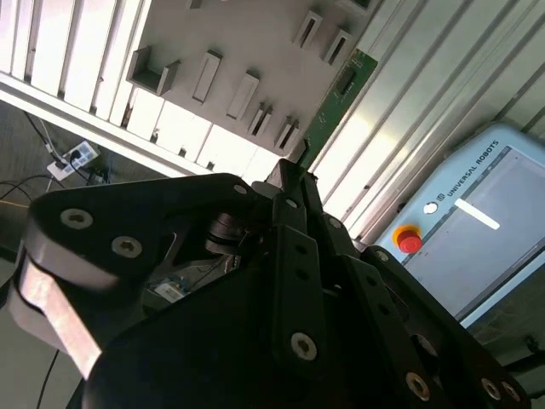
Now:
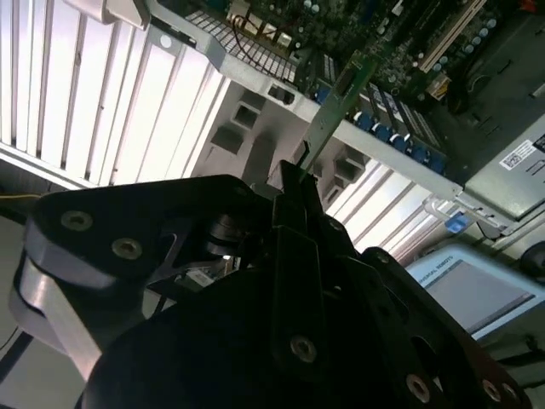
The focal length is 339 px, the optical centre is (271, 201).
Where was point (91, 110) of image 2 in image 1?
out of view
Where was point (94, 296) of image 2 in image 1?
on the gripper
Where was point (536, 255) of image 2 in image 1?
out of view
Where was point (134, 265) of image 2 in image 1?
on the gripper
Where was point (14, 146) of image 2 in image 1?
out of view
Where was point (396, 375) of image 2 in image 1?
on the gripper
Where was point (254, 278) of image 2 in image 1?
on the gripper
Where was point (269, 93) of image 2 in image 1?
out of view
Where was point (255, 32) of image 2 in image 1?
out of view
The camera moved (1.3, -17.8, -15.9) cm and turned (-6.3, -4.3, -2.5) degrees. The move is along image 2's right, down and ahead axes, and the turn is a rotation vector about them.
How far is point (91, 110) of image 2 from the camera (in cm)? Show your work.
Same point in image 1: out of view, so can't triangulate
Estimated depth ≈ 47.4 cm
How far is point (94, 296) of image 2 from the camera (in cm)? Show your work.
Same point in image 1: it moves with the camera, so can't triangulate
Estimated depth ≈ 7.1 cm
